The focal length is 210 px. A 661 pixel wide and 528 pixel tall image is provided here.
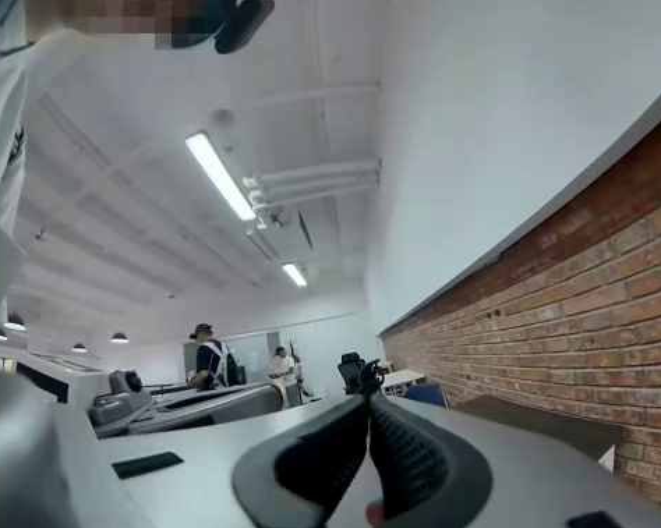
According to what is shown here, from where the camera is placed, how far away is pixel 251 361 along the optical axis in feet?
16.591

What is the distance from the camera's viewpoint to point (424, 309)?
1826mm

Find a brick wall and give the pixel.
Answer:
(643, 308)

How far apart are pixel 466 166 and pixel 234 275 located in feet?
18.724

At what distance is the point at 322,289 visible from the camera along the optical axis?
5.553 metres

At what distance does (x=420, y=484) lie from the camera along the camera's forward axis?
0.049 meters

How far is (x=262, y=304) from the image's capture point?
5620 millimetres

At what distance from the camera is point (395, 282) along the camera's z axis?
226.0 centimetres

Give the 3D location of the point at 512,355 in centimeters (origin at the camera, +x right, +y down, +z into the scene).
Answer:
(82.8, 41.1, 69.9)

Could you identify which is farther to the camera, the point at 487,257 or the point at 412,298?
the point at 412,298

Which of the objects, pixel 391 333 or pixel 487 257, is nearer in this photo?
pixel 487 257

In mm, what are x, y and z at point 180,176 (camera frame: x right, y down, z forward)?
(-1997, -1184, 2533)

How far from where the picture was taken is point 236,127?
2030mm

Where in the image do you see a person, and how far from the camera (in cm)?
(207, 350), 230.6 cm

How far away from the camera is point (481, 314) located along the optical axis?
0.949m

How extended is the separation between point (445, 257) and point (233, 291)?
19.401 feet

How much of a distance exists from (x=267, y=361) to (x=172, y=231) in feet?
11.833

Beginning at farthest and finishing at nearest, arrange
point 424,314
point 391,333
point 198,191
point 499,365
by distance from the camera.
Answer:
point 391,333, point 198,191, point 424,314, point 499,365

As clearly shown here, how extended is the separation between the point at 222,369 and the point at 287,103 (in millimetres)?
2907
